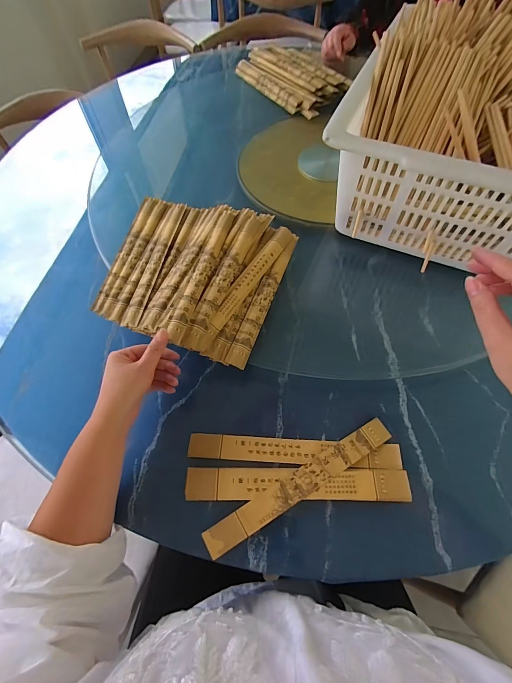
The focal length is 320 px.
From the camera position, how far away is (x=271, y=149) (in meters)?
0.706

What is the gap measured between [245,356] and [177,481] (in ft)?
0.625

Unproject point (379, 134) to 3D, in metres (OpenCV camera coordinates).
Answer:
(0.188, -0.315, 0.486)

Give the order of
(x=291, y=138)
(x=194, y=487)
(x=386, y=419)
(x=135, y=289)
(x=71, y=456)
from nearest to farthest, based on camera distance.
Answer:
(x=71, y=456), (x=194, y=487), (x=386, y=419), (x=135, y=289), (x=291, y=138)

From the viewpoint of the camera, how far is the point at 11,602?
11.19 inches

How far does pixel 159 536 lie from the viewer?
1.276 ft

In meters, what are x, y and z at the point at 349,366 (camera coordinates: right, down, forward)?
(0.139, 0.037, 0.473)

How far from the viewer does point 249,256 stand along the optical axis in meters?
0.513

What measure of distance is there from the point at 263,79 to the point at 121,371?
0.858 metres

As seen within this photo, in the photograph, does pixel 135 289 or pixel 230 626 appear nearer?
pixel 230 626

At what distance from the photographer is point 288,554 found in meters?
0.367

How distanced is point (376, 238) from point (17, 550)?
0.604 metres

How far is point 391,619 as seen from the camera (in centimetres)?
44.5

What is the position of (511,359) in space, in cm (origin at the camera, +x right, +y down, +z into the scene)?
(20.1, 1.4, 25.1)

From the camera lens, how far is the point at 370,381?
1.520ft

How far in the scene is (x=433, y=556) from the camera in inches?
14.20

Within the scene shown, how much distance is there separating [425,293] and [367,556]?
0.400m

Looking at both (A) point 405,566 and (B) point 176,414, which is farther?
(B) point 176,414

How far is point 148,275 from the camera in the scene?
0.505 m

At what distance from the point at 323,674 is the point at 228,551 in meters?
0.158

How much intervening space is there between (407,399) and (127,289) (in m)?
0.452

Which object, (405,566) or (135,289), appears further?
(135,289)

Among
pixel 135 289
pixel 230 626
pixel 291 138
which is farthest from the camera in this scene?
pixel 291 138
